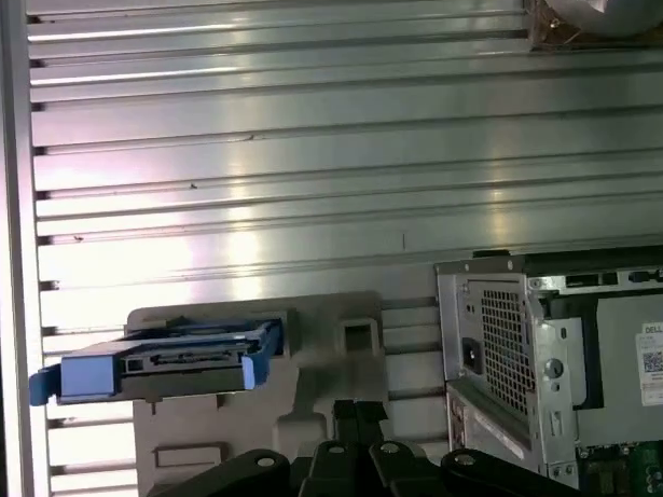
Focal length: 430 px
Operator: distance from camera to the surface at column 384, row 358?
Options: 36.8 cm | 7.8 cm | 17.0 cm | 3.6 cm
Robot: 36.8 cm
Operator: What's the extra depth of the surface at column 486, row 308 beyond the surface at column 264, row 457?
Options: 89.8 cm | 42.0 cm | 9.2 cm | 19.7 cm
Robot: 19.7 cm
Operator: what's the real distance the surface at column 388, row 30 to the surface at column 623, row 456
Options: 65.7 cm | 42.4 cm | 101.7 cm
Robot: 42.4 cm
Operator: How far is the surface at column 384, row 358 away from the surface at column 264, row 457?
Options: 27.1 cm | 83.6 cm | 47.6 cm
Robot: 27.1 cm
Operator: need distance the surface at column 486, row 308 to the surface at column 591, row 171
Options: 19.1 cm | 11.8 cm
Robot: 19.1 cm
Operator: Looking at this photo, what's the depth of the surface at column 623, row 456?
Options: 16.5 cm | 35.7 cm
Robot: 35.7 cm
